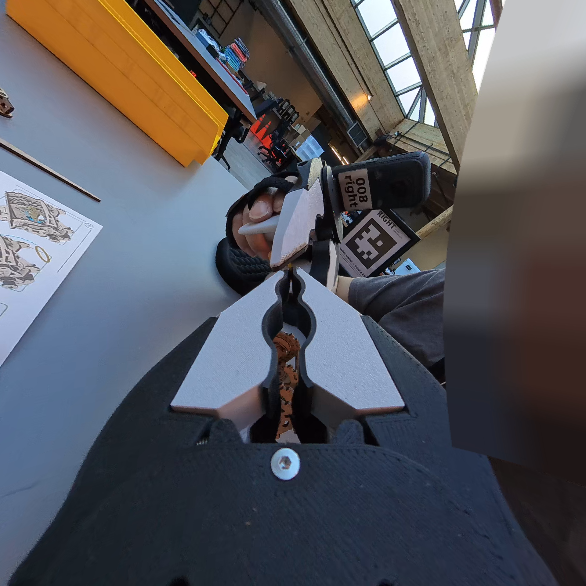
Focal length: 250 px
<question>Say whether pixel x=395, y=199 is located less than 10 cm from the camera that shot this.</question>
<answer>no</answer>
